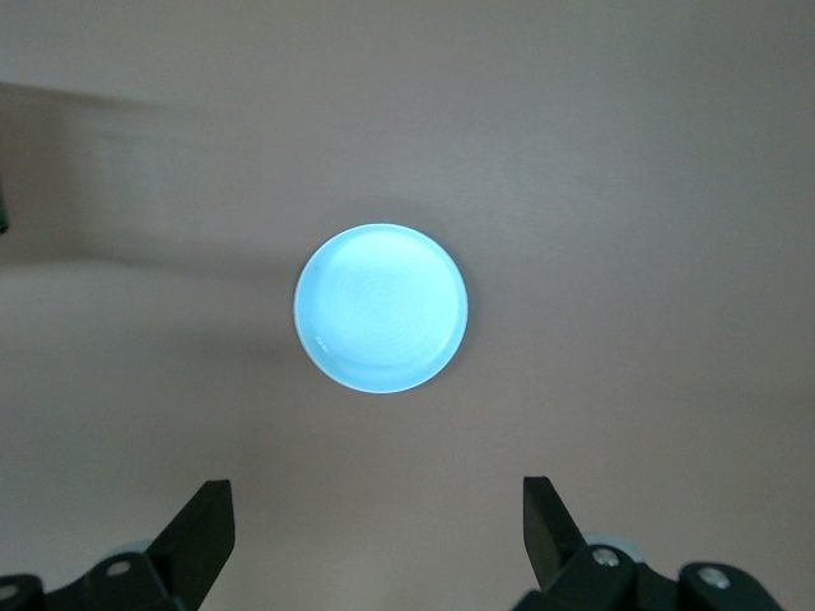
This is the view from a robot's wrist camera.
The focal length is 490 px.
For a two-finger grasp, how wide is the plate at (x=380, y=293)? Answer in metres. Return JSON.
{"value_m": 0.184}

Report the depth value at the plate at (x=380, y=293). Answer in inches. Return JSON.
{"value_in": 21.1}

